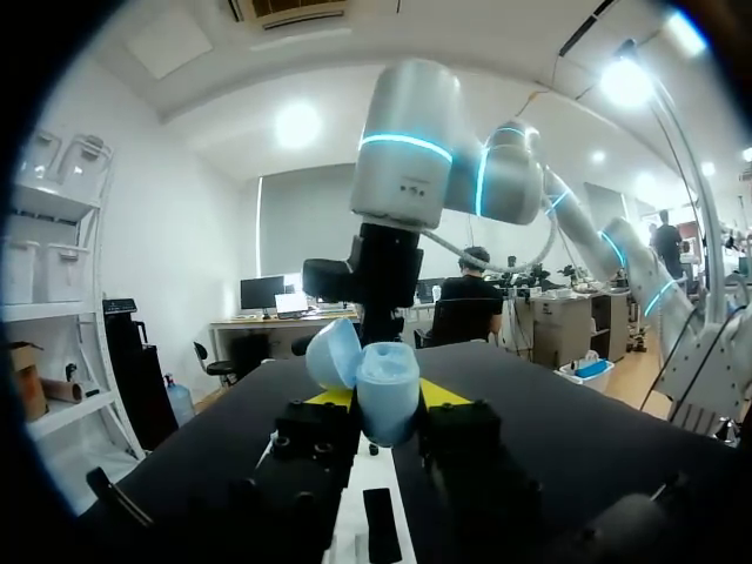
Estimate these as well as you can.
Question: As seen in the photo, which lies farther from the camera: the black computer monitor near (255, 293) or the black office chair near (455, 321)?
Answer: the black computer monitor

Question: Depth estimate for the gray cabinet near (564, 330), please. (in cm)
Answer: 132.7 centimetres

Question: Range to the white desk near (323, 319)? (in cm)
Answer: 203.4 centimetres

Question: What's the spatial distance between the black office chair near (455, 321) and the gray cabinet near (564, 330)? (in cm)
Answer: 78.6 centimetres

